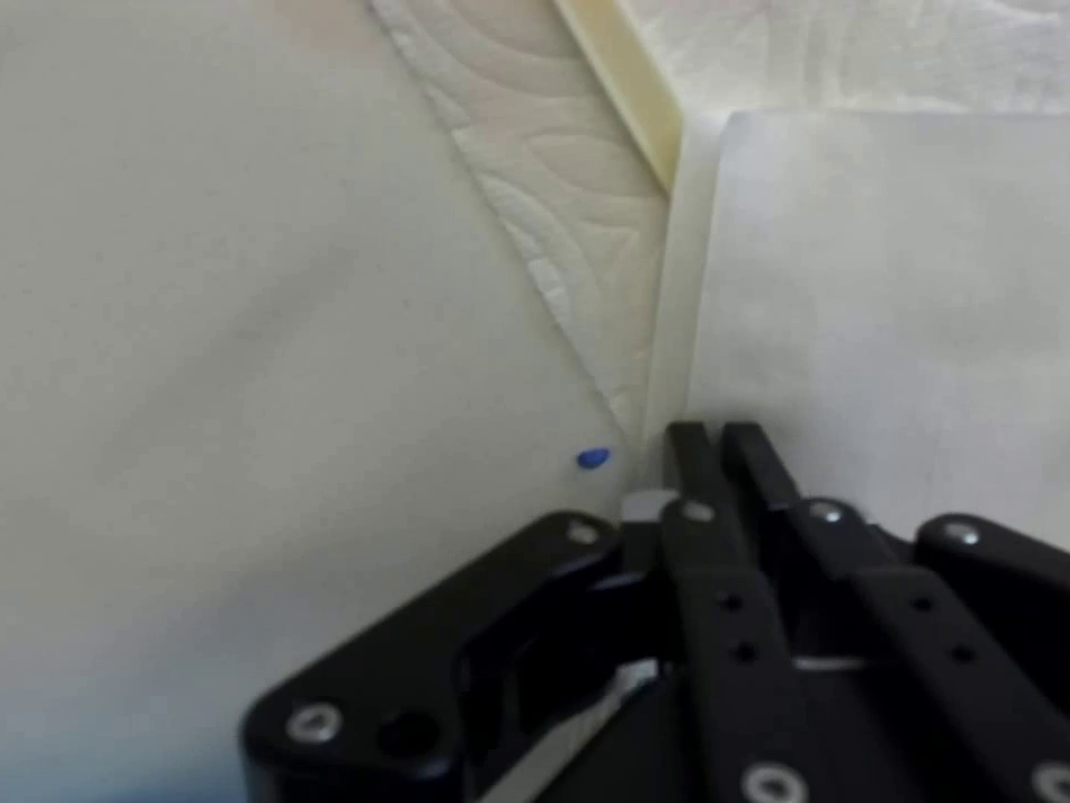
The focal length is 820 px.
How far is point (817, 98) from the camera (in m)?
0.143
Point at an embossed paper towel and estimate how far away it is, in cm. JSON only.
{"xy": [487, 48], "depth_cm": 13.9}
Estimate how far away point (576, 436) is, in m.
0.174
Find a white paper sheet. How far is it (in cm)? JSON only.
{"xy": [988, 321], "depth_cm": 16.3}
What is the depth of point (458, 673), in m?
0.096
